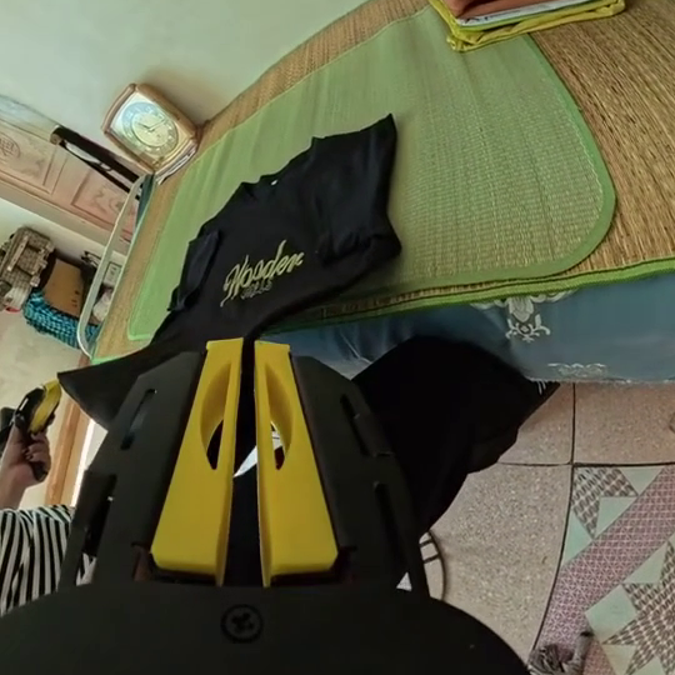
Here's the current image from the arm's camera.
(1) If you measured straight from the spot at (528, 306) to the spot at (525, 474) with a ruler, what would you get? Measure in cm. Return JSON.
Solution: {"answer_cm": 65.2}
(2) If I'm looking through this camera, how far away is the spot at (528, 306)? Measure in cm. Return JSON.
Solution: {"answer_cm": 40.9}
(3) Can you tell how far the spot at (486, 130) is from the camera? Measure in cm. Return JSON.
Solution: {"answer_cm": 48.6}
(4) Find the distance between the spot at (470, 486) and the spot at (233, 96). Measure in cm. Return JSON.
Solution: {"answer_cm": 163.2}
